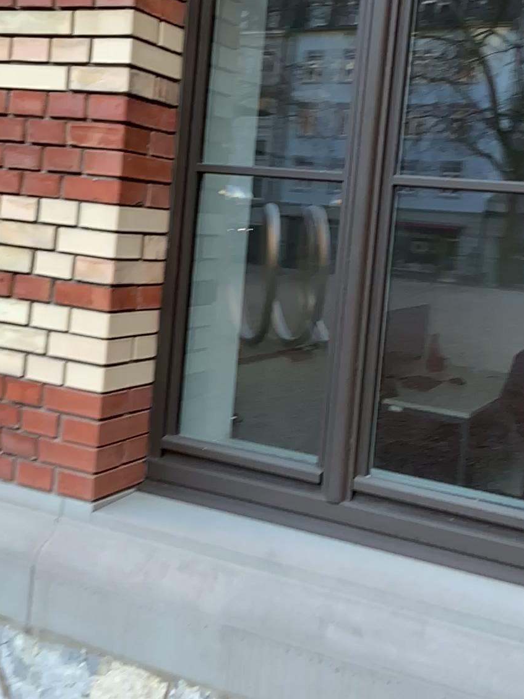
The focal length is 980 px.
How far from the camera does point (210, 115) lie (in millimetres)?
2892

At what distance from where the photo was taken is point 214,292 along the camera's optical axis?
10.1 feet

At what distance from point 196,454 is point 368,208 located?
839 mm

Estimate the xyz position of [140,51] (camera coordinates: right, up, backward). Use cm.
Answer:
(-31, 77, -248)

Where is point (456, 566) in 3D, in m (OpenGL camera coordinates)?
(0.44, -0.49, -2.30)

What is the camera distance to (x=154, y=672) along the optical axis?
7.84ft

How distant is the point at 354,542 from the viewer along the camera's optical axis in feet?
7.86

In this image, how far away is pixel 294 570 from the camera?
7.64 ft

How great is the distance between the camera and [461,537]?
2364 millimetres

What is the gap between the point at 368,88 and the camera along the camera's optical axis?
241cm

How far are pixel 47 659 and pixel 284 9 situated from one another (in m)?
3.27

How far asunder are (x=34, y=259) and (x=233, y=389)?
0.91 metres

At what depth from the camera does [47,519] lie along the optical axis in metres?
2.61

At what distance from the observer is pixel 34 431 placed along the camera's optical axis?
264 cm

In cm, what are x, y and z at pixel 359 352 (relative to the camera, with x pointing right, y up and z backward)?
(24, -1, -246)
